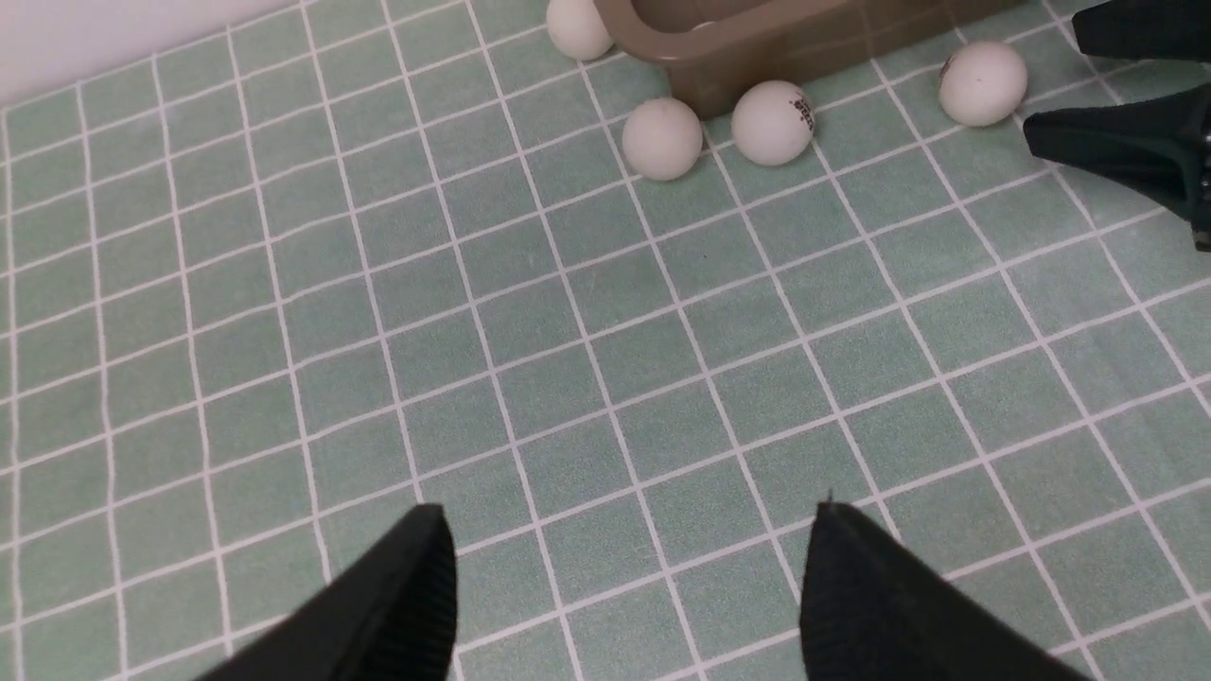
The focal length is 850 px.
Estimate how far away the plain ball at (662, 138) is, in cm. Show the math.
Real size ≈ 3.9 cm
Endpoints: (662, 97), (662, 181)
Size in the image = 181 − 97 = 84 px
Depth = focal length × real size / size in the image = 850 × 3.9 / 84 = 39.5 cm
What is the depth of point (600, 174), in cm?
44.4
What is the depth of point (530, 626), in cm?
35.7
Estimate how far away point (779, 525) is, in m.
0.361
